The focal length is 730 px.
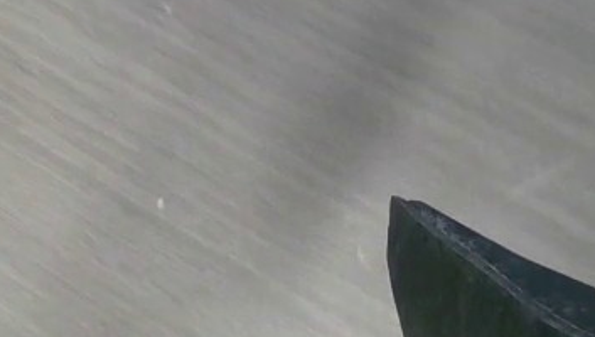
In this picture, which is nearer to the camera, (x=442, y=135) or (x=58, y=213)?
(x=442, y=135)

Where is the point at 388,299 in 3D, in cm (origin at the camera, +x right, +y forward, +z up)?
(3.8, 33.3, -5.7)

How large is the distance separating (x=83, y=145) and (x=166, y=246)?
0.209 ft

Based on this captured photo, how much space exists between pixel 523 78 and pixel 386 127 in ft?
0.193

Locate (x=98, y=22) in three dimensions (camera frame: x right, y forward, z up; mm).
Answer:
(-96, 340, 70)

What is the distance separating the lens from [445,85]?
12.68 inches

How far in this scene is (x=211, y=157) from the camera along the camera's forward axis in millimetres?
338

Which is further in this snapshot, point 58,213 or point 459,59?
point 58,213

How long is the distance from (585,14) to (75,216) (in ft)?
0.802

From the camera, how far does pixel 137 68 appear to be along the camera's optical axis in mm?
339

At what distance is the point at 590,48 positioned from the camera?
0.314 metres

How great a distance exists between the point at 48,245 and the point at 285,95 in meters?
0.140

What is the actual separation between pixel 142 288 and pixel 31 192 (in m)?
0.074

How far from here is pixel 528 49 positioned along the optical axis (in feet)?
1.040

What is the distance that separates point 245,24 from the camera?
33.1cm

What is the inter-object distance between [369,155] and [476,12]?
0.246 ft

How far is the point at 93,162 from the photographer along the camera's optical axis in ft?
1.135

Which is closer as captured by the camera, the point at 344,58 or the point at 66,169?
the point at 344,58

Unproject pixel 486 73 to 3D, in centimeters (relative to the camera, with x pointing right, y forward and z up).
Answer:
(7.8, 32.0, 4.1)

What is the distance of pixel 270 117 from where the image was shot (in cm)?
33.3

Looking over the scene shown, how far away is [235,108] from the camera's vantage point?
13.18 inches
